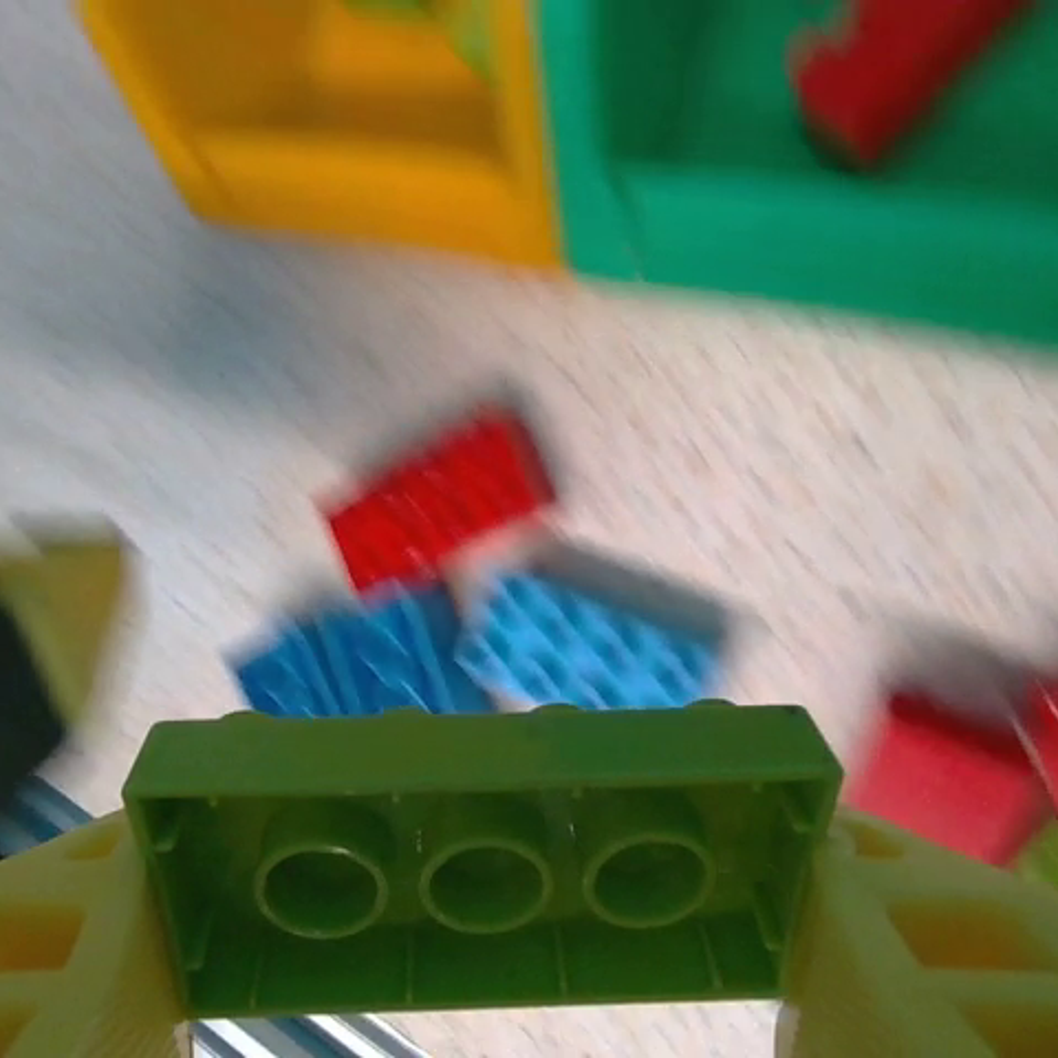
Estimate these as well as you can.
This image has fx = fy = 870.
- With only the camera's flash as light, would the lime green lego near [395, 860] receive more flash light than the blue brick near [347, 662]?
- Yes.
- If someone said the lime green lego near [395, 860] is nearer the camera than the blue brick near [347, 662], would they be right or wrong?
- Right.
